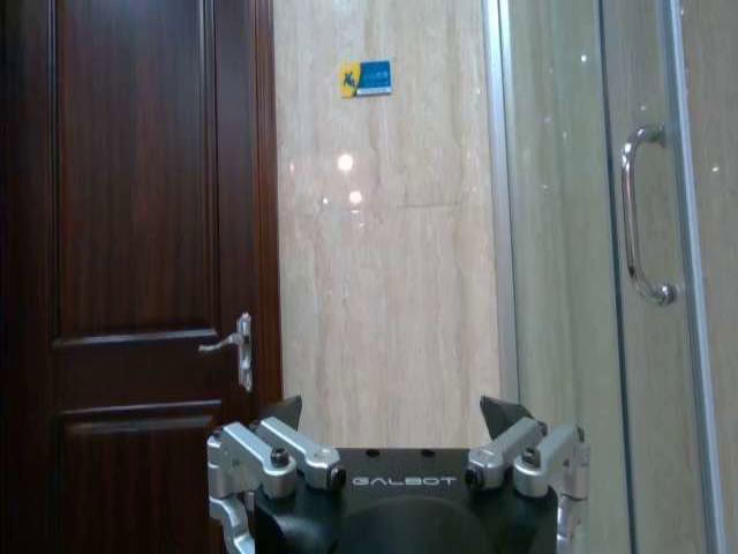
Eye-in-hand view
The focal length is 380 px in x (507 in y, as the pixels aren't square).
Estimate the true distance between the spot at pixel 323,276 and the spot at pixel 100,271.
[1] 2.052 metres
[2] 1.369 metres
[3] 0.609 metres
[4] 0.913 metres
[3] 0.609 metres
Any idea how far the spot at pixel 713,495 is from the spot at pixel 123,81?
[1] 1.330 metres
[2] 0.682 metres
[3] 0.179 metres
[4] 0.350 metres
[1] 1.330 metres
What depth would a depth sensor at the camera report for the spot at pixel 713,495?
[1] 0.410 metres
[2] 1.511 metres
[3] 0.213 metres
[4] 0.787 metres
[1] 0.410 metres
